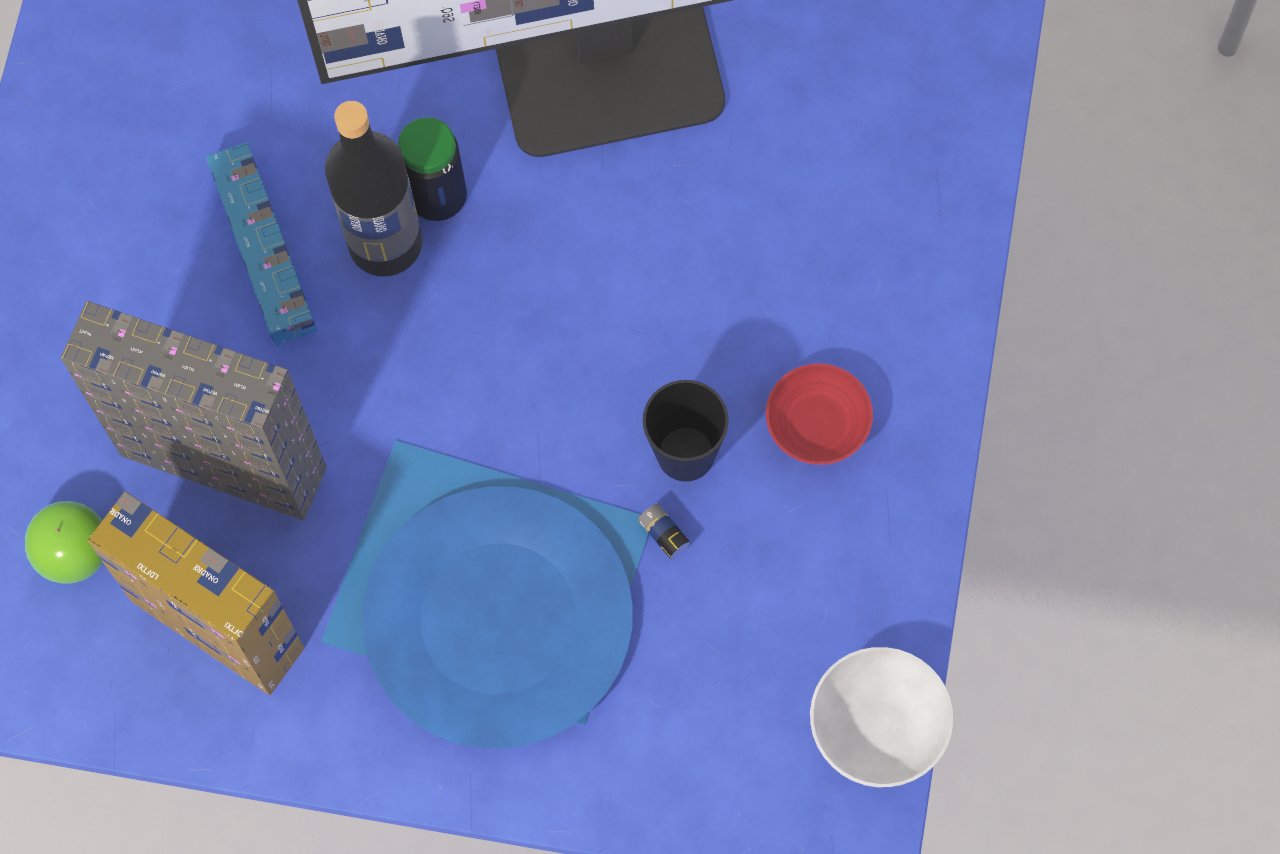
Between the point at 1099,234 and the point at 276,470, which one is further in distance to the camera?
the point at 1099,234

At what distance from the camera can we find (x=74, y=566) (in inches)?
106.98

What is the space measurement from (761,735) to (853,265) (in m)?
0.492

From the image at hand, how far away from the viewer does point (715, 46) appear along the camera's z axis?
294.6 cm

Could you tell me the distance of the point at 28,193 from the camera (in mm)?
2907

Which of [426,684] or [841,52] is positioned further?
[841,52]

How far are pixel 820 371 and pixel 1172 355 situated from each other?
1064 millimetres

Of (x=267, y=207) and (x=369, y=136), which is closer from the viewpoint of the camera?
(x=369, y=136)

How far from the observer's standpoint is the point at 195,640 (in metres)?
2.715

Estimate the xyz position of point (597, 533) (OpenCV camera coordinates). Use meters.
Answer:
(-0.041, 0.104, 2.761)

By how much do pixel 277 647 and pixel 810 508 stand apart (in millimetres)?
536

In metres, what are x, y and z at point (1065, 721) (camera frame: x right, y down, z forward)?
(0.536, 0.371, 3.578)

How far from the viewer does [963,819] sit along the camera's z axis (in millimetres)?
3540

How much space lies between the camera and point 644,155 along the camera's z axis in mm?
2908

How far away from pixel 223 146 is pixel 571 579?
0.590 metres

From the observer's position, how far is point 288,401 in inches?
101.43

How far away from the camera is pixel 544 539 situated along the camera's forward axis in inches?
108.92
